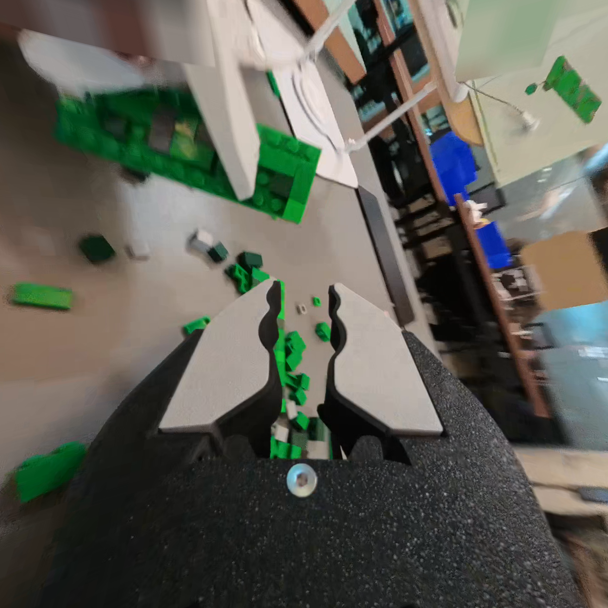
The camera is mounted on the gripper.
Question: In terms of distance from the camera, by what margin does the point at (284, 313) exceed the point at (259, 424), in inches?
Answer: roughly 5.3 inches

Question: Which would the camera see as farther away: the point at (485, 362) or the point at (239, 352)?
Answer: the point at (485, 362)

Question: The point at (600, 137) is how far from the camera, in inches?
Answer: roughly 10.2 inches

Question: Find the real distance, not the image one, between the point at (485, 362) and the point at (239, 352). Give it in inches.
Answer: roughly 160.0 inches

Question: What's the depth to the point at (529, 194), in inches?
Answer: roughly 114.7 inches

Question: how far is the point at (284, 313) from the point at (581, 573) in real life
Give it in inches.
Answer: roughly 106.0 inches

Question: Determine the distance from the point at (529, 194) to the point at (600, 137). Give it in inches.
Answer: roughly 144.1 inches

